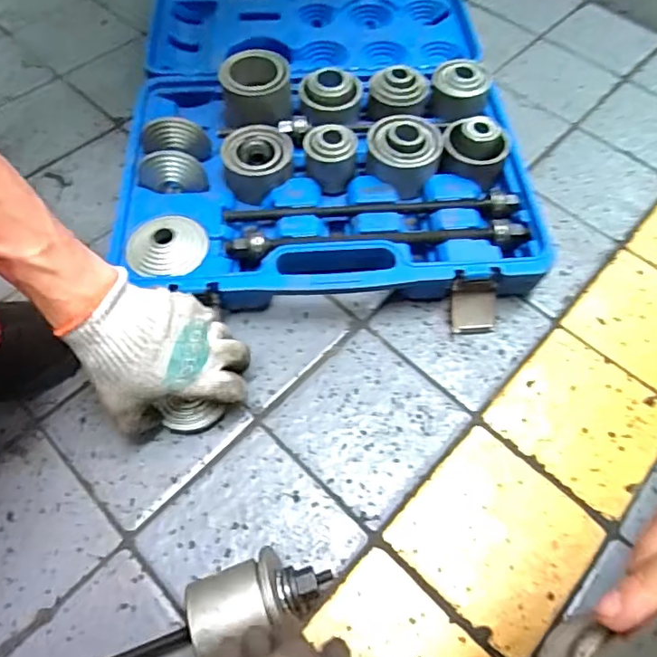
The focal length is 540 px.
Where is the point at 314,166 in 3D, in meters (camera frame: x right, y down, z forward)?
(-0.016, -0.192, 0.627)

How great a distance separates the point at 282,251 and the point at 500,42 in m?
0.558

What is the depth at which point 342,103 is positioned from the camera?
670 mm

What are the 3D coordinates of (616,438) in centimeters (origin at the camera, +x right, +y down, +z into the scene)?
(28.4, 10.8, 52.8)

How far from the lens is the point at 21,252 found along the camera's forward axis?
38.6cm

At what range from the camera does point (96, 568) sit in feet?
1.552

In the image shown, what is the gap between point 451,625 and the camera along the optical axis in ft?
1.480

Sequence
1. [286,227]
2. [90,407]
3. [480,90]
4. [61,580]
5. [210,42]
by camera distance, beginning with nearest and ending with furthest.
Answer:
[61,580], [90,407], [286,227], [480,90], [210,42]

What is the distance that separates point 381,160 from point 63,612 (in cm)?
53.9

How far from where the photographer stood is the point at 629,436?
20.77 inches

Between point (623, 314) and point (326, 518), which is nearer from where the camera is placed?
point (326, 518)

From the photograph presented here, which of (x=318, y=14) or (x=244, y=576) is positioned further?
(x=318, y=14)

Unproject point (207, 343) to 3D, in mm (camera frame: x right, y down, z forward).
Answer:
(-107, 13, 480)

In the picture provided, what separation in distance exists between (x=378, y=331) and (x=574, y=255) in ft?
0.859

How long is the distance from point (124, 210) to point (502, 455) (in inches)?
19.81

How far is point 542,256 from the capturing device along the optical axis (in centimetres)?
56.6

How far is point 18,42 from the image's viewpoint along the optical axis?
86.0 centimetres

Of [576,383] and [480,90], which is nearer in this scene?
[576,383]

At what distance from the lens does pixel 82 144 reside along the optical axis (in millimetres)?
737

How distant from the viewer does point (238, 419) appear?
0.540 m

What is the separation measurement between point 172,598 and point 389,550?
188mm

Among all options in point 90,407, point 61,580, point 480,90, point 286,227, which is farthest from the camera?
point 480,90

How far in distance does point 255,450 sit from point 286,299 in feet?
0.572
